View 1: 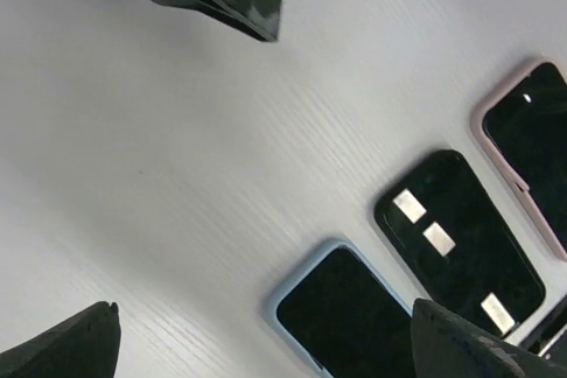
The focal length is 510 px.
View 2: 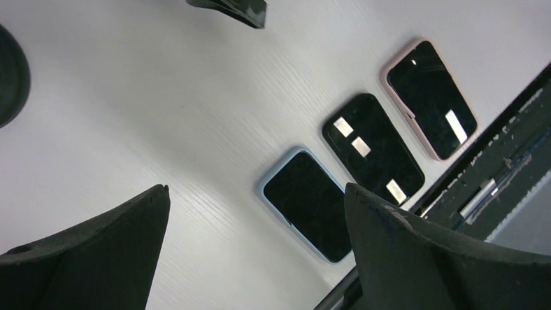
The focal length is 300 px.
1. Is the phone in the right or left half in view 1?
Right.
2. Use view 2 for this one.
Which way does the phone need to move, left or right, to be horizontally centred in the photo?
Left.
